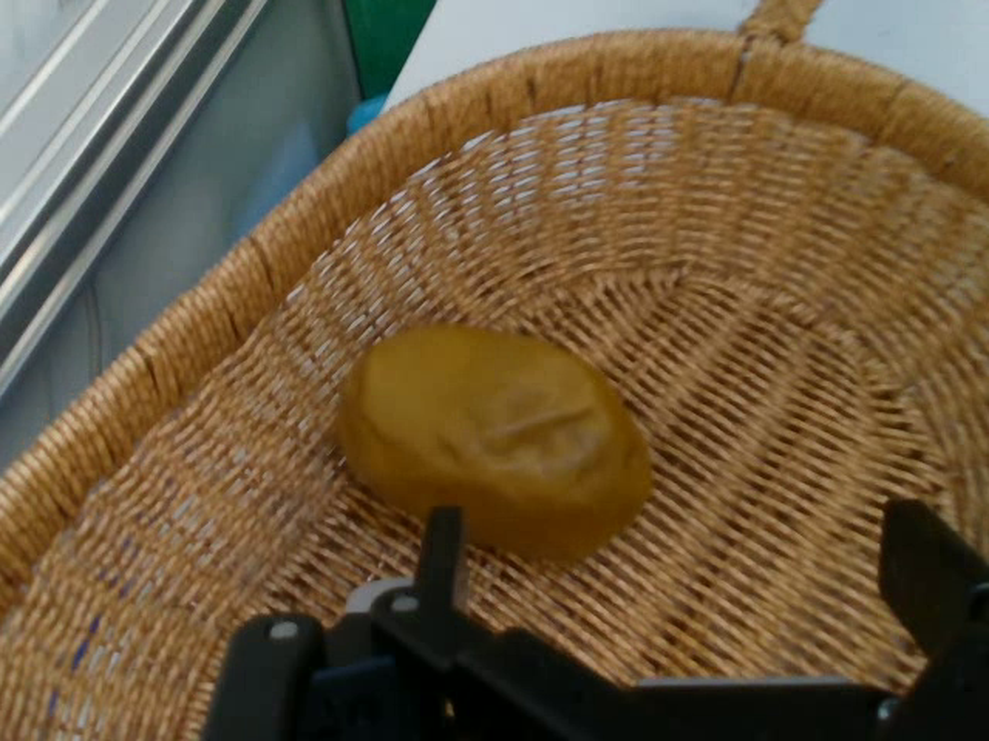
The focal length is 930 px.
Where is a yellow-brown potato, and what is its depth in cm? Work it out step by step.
Pixel: (495, 439)
Opposite edges: (351, 371), (644, 503)
Span in pixels = √((644 - 351)² + (503 - 371)²) = 321 px
Actual span ≈ 9.0 cm
Distance = focal length · actual span / span in pixels = 930 · 9.0 / 321 = 26.1 cm
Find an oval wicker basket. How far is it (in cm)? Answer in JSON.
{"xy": [187, 332], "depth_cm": 25.2}
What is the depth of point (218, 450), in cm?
27.7
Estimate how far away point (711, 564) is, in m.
0.284
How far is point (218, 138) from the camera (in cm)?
63.8
